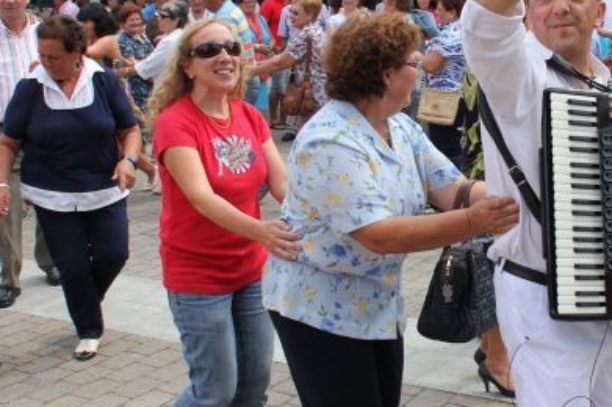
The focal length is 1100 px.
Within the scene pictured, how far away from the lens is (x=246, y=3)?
13793mm

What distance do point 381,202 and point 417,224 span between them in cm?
14

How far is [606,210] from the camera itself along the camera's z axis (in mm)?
2810

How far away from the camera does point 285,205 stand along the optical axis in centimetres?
343

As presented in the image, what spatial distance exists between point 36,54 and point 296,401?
3214 mm

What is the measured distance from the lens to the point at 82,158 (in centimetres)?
587

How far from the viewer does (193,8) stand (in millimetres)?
11683

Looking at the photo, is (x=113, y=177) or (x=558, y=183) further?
(x=113, y=177)

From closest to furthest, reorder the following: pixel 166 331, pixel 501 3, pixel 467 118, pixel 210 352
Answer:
pixel 501 3
pixel 210 352
pixel 467 118
pixel 166 331

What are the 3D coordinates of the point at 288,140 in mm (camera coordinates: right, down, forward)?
(-215, -808, 14124)

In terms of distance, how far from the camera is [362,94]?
328 centimetres

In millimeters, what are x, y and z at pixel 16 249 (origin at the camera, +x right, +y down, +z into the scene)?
(-1856, 299, 7238)

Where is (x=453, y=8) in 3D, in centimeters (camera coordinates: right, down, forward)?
(124, -164, 924)

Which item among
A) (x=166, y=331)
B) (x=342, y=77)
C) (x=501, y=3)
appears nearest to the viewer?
(x=501, y=3)

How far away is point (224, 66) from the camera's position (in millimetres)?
4101

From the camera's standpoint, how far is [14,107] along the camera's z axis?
5.86 metres

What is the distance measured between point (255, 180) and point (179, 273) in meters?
0.47

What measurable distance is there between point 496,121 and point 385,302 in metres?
0.71

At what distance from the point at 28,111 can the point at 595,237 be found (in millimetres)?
3799

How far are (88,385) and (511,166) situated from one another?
3.26 m

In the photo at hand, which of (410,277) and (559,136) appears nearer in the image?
(559,136)

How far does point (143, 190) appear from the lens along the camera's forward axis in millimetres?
11190

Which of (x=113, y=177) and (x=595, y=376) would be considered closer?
(x=595, y=376)
